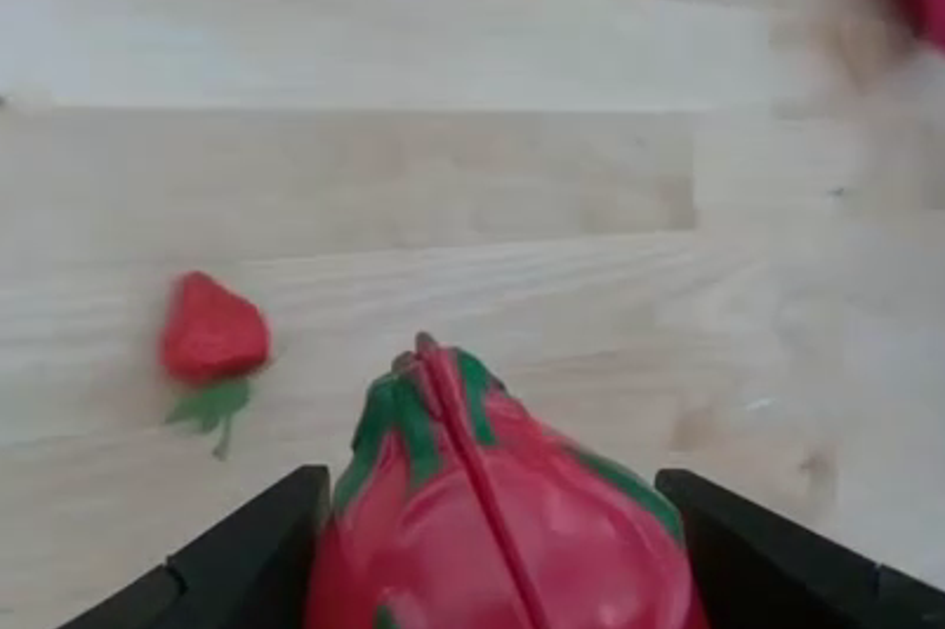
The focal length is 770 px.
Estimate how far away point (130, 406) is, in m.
0.230
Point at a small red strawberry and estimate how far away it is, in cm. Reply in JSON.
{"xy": [217, 338], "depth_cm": 21.8}
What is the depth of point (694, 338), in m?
0.333
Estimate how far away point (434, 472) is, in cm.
8.5
